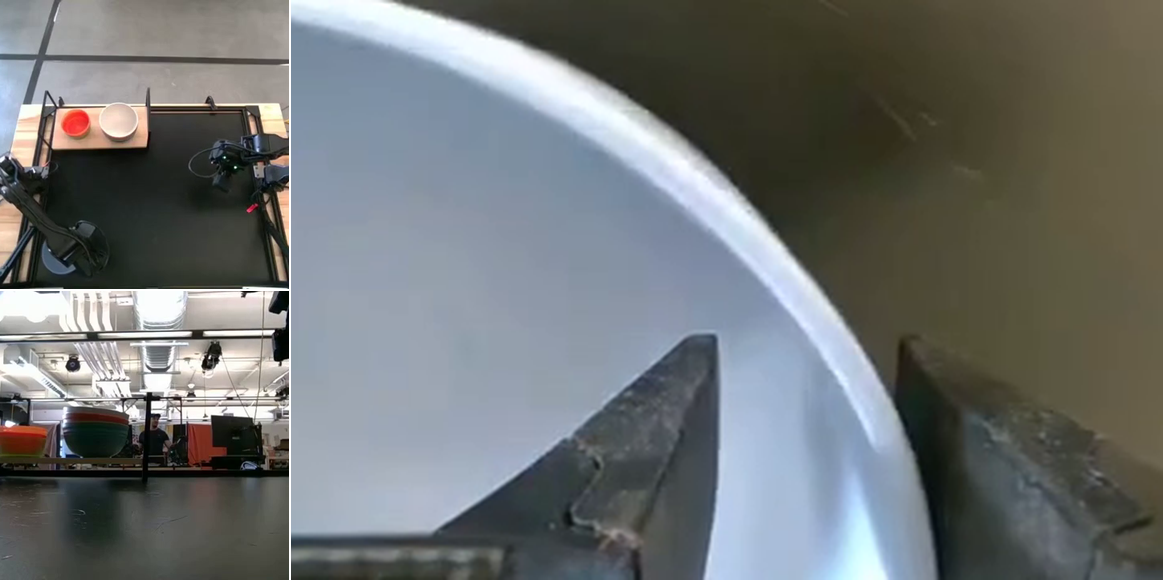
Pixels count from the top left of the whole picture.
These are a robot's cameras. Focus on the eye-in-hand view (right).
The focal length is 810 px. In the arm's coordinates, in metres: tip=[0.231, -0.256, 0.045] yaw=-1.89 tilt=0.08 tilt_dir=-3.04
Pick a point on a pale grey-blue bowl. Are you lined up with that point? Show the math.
Pale grey-blue bowl: at (308, 272)
Spot straight below the gripper: (778, 213)
Gap right in the image ≈ -0.078 m
Gap up in the image ≈ 0.004 m
Image right, in the arm's axes = (cos(yaw), sin(yaw)) = (cos(-1.89), sin(-1.89)) = (-0.314, -0.949)
Image up, in the arm's axes = (-sin(yaw), cos(yaw)) = (0.949, -0.314)
Move = gap right × image right + gap up × image up = -0.078 × (-0.314, -0.949) + 0.004 × (0.949, -0.314) = (0.028, 0.073) m
Goal = tip + move = (0.231, -0.256) + (0.028, 0.073) = (0.259, -0.183) m
Distance to move = √(0.028² + 0.073²) = 0.078 m
Lined up (within 0.02 m)? 0.078 ≥ 0.02, so no
